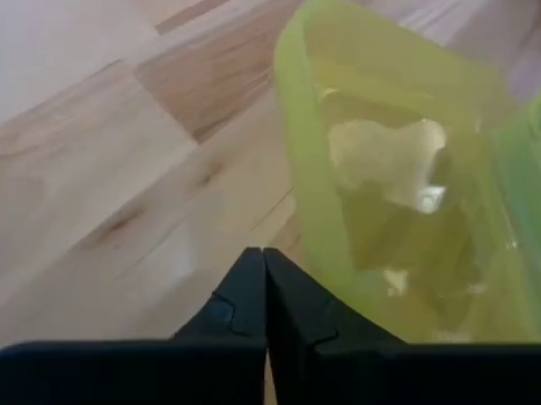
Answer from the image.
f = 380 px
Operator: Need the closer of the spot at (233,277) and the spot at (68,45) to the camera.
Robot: spot at (233,277)
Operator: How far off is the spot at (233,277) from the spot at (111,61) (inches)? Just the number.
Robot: 3.8
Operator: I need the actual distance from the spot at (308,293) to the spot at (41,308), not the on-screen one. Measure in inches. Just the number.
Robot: 3.1
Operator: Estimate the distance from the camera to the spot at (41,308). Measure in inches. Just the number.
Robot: 4.0
